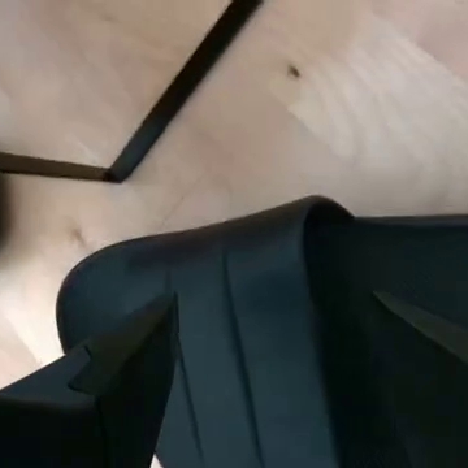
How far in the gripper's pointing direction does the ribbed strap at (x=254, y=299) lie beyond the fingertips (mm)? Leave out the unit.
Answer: 28
